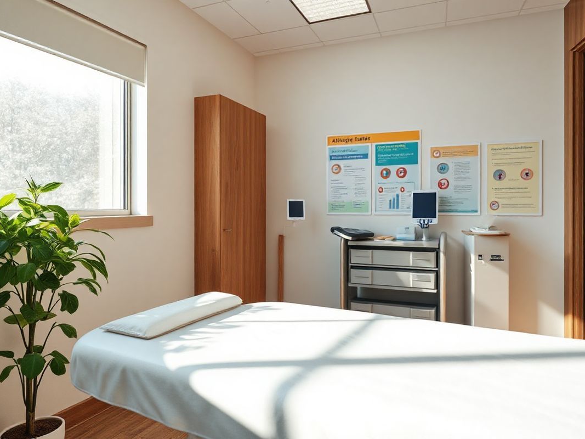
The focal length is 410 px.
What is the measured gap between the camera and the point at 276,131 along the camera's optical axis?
4023mm

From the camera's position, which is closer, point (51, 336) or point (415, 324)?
point (415, 324)

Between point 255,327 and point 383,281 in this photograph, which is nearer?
point 255,327

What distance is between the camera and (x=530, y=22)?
3224 mm

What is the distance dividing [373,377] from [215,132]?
2.35 metres

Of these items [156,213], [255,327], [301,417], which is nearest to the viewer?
[301,417]

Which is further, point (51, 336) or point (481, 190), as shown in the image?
point (481, 190)

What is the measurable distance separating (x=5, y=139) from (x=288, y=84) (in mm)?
2573

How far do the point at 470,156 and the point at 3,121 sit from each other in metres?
3.20

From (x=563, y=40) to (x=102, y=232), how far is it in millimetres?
3559

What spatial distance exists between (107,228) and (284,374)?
1.61 metres

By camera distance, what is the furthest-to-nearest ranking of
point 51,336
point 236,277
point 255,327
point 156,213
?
point 236,277, point 156,213, point 51,336, point 255,327

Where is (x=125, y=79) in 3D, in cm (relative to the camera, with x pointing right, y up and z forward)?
(-105, 88, 257)

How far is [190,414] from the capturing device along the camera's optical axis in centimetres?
124

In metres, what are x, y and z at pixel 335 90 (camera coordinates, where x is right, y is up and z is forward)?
(0.40, 1.20, 3.80)

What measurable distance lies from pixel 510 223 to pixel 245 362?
2.76 m

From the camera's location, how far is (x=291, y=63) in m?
3.96

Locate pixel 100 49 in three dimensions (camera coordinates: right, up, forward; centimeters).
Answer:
(-112, 99, 237)

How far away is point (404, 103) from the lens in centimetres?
358

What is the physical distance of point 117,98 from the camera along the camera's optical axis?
2651 mm

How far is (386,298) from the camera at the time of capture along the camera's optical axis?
3616 mm

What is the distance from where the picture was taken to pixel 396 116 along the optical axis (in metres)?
3.61

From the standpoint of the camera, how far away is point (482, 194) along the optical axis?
3359mm
